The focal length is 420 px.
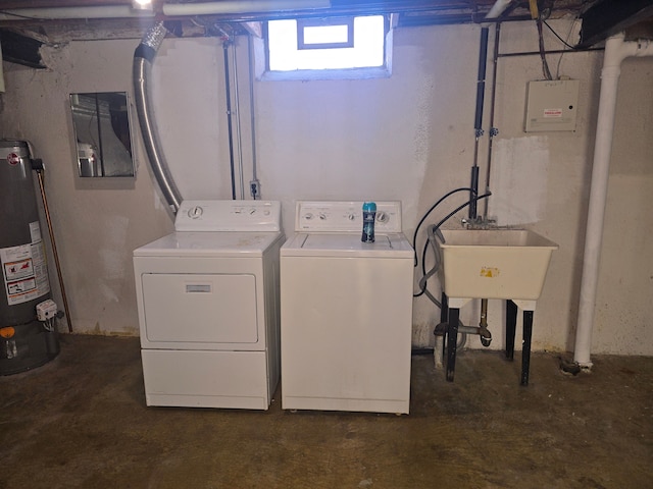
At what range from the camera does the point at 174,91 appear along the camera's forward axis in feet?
8.67

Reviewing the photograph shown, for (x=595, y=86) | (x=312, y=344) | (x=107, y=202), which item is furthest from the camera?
(x=107, y=202)

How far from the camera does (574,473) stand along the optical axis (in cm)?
167

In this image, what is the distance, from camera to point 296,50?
2.74 meters

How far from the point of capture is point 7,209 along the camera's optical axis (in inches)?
95.4

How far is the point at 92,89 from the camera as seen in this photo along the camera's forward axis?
2.71m

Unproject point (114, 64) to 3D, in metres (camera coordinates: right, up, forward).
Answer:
(-1.33, 1.13, 2.66)

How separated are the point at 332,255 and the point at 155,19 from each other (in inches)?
64.7

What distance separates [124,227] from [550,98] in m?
2.75

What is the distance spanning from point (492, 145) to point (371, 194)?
0.76m

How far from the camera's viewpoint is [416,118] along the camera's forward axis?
2.52 m

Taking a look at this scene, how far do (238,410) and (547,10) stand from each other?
2.64m

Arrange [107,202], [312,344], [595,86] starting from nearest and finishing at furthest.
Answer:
[312,344], [595,86], [107,202]

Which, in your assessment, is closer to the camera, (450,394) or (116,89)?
(450,394)

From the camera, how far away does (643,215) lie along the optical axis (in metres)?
2.49

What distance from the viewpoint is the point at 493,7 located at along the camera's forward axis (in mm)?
2090

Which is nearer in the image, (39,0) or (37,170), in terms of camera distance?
(39,0)

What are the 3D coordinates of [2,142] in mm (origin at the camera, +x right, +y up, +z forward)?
(-1832, 580, 2398)

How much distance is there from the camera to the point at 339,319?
6.52 feet

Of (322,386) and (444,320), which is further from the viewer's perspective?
(444,320)

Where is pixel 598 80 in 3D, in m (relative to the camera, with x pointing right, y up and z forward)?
(1.53, 0.92, 2.38)

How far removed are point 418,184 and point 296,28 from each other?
127cm

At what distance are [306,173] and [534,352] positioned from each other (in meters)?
1.83
